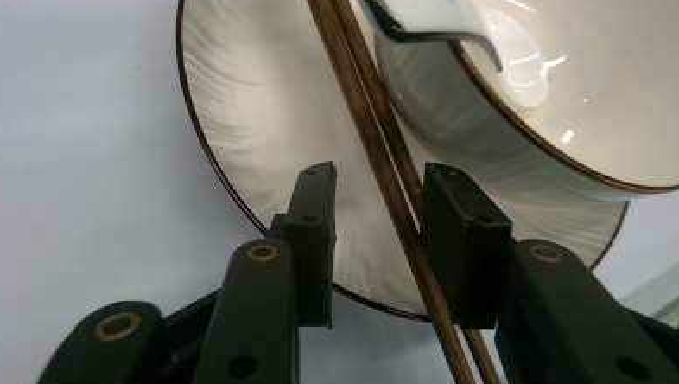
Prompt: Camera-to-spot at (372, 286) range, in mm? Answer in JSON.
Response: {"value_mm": 101}

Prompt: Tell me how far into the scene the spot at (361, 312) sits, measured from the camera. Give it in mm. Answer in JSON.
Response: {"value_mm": 138}

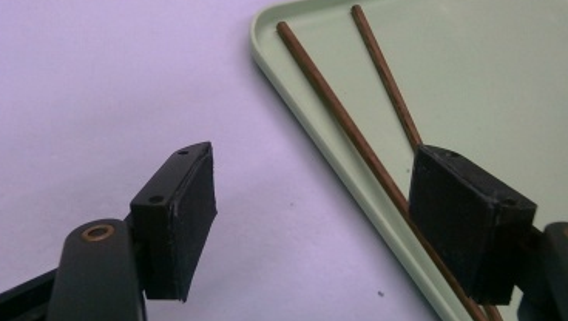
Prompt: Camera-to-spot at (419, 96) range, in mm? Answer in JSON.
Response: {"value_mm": 221}

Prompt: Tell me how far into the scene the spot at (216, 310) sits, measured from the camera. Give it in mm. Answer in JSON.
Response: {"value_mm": 134}

